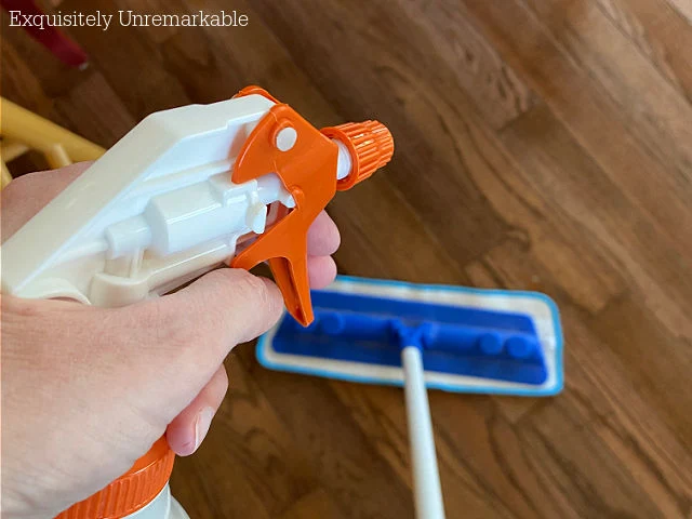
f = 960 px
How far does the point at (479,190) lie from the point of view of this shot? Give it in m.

1.47m

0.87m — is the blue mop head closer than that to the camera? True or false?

False

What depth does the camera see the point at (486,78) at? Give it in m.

1.51m

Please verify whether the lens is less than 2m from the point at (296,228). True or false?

True

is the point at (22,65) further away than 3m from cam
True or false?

False

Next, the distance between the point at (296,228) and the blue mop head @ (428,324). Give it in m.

0.45m

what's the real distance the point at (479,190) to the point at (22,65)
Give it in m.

0.75m

